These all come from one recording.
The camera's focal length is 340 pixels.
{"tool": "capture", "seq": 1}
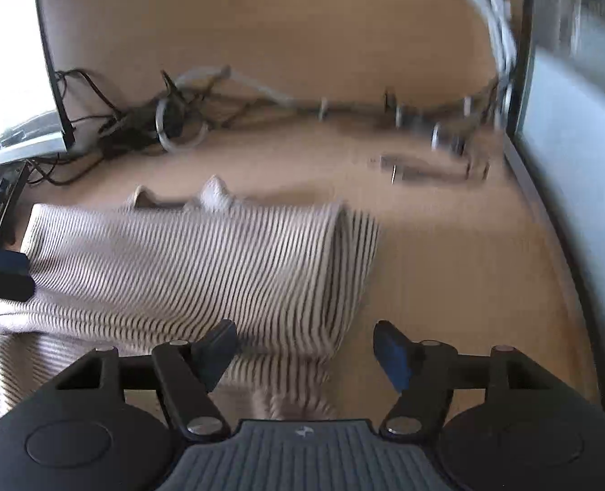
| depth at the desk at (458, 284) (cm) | 17.9 |
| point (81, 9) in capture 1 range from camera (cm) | 25.0 |
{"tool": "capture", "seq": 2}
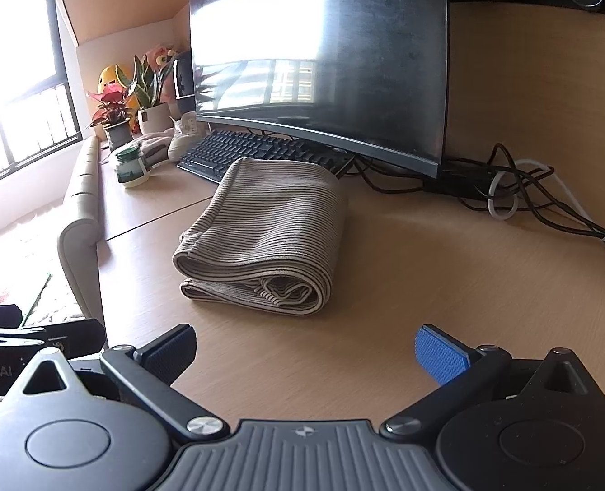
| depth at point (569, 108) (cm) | 29.8 |
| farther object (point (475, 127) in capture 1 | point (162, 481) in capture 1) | point (475, 127) in capture 1 |
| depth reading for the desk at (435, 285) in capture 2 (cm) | 31.1 |
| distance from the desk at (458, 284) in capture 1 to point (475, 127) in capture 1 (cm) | 19.6 |
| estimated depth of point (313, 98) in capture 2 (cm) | 43.7 |
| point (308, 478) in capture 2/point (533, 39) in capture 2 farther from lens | point (533, 39) in capture 2 |
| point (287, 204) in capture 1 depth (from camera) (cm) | 24.4 |
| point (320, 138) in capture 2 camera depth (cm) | 45.8 |
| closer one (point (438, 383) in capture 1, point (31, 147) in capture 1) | point (438, 383) in capture 1 |
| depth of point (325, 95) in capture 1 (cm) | 32.8 |
